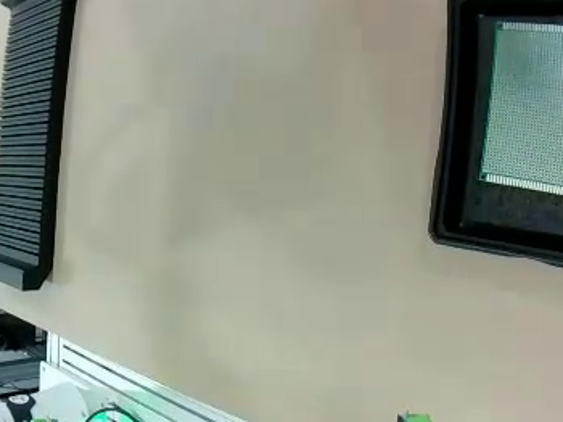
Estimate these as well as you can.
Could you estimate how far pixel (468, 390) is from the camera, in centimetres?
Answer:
roughly 41.5 cm
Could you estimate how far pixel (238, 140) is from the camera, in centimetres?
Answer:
roughly 56.9 cm
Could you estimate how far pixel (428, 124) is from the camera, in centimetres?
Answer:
roughly 44.7 cm
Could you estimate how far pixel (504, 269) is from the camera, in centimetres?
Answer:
roughly 40.4 cm
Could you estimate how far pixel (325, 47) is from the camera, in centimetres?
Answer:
roughly 50.9 cm
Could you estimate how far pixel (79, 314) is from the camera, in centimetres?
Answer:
roughly 73.7 cm
